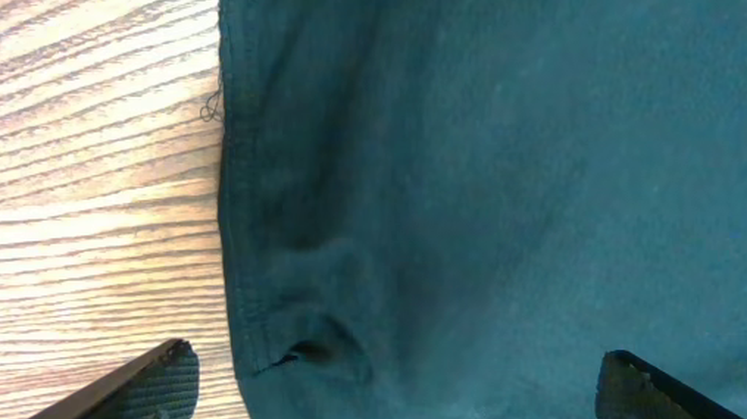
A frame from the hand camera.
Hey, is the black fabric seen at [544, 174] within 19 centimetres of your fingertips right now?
yes
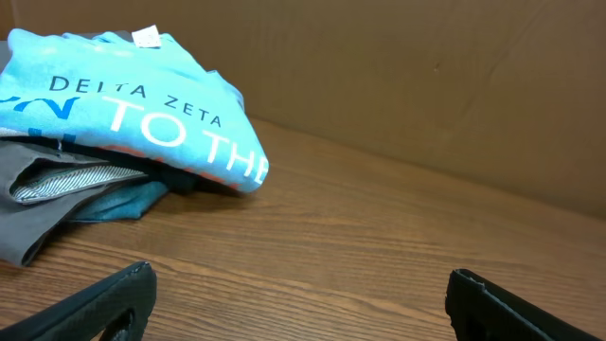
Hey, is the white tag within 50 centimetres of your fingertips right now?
yes
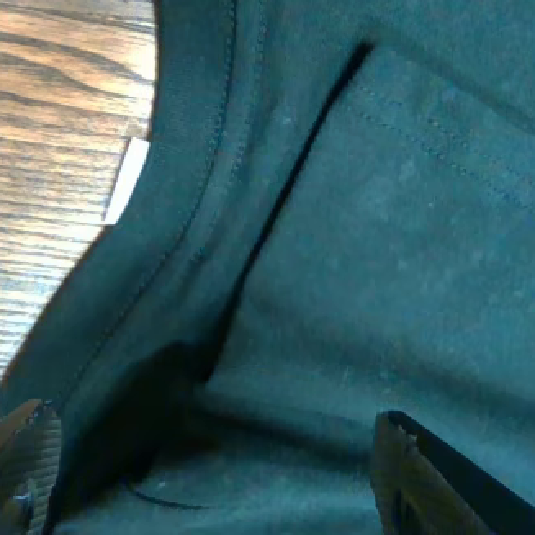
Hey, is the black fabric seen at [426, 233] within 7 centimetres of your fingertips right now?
no
